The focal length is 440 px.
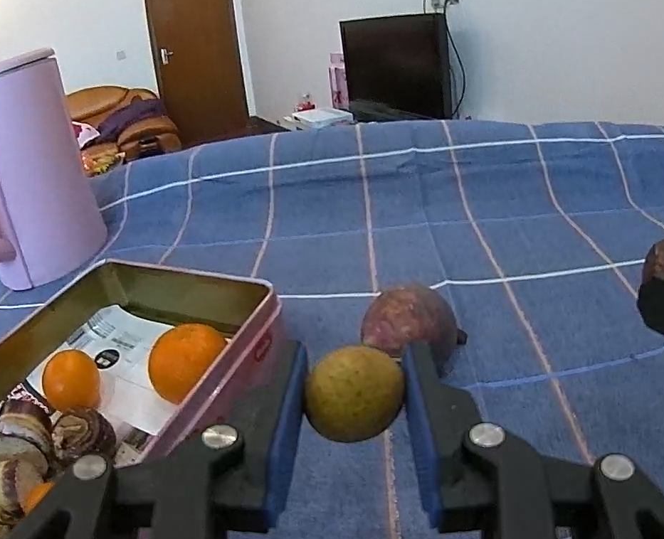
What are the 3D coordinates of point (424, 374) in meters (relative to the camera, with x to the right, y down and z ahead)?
(0.022, 0.025, 0.101)

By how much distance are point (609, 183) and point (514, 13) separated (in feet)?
3.976

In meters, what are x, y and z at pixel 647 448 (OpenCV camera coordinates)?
(0.142, 0.085, 0.148)

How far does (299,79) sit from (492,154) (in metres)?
2.947

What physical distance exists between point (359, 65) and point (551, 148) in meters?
1.771

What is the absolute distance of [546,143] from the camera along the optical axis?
1.246 feet

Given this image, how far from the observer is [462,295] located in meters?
0.271

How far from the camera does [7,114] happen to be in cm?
28.1

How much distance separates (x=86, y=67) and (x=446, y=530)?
4361 mm

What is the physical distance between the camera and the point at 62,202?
35.4 cm

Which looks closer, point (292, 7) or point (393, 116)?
point (393, 116)

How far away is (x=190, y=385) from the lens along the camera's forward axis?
0.647ft

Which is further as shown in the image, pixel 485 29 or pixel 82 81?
pixel 82 81

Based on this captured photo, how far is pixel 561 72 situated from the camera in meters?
1.151

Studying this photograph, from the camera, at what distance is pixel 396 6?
5.739 ft

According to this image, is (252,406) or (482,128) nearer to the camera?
(252,406)

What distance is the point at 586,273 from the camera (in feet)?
0.887

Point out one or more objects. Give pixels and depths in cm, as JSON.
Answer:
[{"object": "yellow-green fruit", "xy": [356, 392], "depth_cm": 10.1}, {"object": "pink tin", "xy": [252, 326], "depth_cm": 19.9}]
